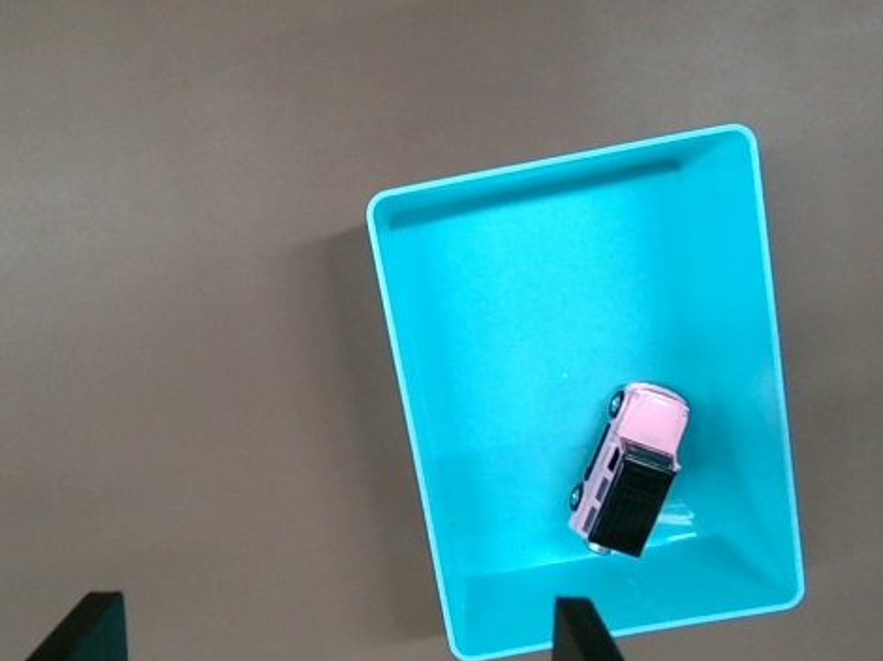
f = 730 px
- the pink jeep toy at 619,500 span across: 5.8 centimetres
